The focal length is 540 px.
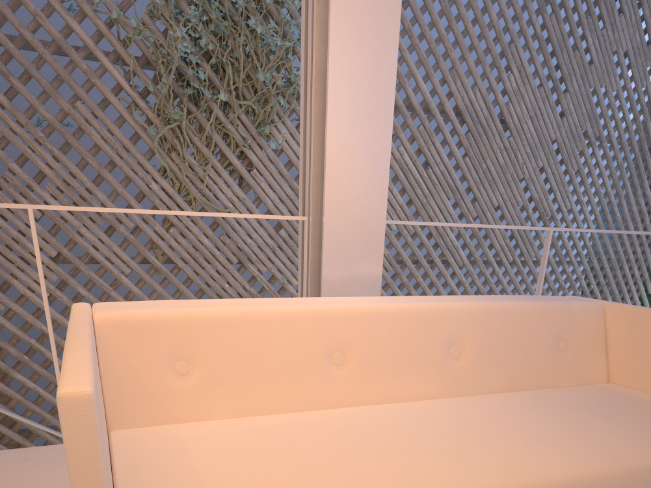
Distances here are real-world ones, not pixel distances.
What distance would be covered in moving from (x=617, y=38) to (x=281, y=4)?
86.4 inches

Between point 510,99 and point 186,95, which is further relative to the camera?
point 510,99

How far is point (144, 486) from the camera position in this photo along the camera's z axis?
1.68 feet

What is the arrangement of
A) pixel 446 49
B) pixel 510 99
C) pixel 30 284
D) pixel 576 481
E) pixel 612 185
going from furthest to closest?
pixel 612 185 → pixel 510 99 → pixel 446 49 → pixel 30 284 → pixel 576 481

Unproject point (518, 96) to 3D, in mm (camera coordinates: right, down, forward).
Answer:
(1096, -771, 3607)

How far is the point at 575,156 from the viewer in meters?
3.89

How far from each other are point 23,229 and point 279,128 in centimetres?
123

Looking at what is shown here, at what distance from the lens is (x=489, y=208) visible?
3577 mm

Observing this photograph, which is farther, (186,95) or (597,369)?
(186,95)

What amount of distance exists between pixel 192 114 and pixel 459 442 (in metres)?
2.30

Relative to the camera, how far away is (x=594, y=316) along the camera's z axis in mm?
1063

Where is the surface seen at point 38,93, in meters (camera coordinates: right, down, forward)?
(-1.71, -0.82, 3.76)

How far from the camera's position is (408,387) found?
0.87m

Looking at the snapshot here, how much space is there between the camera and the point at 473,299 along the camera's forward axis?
101 centimetres

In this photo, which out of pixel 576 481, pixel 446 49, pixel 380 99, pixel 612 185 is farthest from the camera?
pixel 612 185

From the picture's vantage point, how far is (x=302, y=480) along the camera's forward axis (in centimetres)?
53

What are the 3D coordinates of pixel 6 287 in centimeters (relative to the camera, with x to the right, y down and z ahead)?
(-135, 18, 238)

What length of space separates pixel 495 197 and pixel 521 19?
0.86 meters

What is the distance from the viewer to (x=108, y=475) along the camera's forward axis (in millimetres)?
396

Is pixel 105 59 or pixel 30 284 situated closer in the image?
pixel 30 284

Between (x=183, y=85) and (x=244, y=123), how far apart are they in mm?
289

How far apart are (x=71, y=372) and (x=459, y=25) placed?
4.83 m

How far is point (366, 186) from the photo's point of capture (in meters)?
1.29
